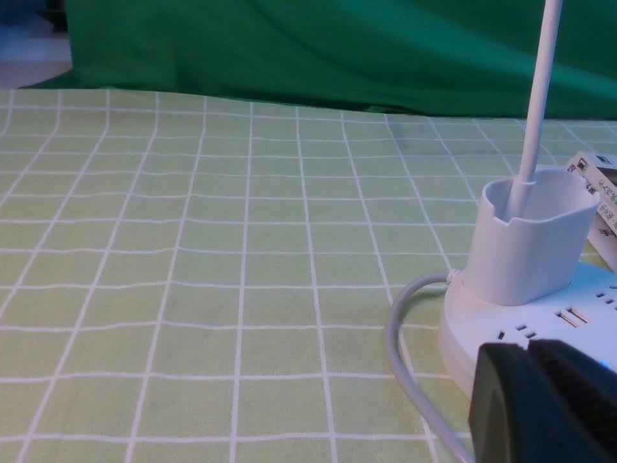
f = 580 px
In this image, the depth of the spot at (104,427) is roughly 0.288 m.
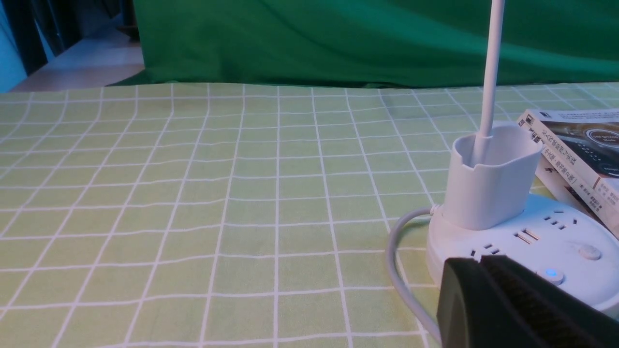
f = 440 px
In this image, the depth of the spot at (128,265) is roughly 0.353 m.
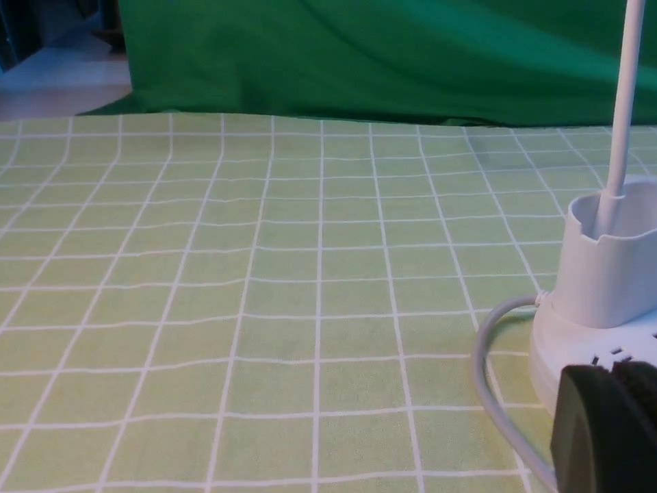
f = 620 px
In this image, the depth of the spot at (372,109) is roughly 0.653 m.
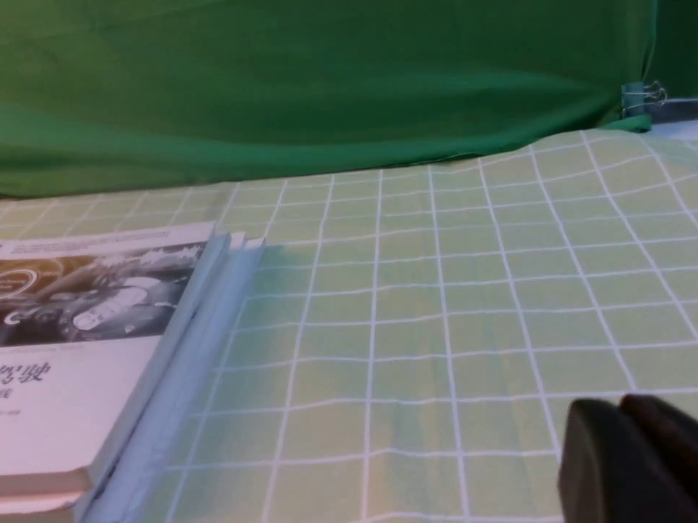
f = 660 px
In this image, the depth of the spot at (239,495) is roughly 0.308 m.
